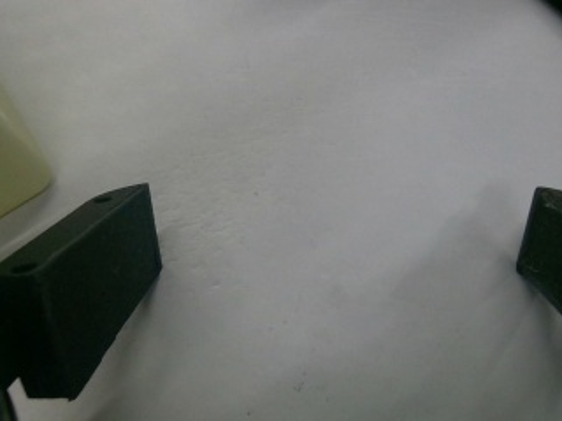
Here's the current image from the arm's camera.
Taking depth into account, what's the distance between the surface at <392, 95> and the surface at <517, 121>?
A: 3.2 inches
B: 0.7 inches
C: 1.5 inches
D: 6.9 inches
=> C
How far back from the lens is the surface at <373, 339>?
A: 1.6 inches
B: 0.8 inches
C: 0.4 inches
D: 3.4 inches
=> D
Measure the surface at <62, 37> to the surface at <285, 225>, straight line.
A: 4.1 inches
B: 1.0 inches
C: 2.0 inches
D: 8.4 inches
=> A
